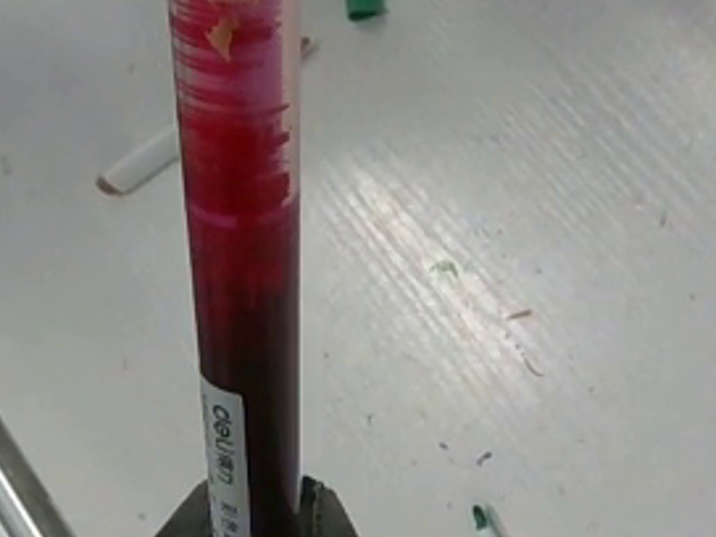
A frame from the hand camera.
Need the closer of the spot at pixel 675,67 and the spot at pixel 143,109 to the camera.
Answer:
Between the spot at pixel 675,67 and the spot at pixel 143,109, the one more in the foreground is the spot at pixel 675,67.
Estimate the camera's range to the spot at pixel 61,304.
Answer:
From the lens, the spot at pixel 61,304 is about 46.4 centimetres away.
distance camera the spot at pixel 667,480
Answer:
The estimated depth of the spot at pixel 667,480 from the camera is 33.9 centimetres.
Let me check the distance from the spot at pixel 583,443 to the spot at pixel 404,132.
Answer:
The distance of the spot at pixel 583,443 from the spot at pixel 404,132 is about 12.9 centimetres.
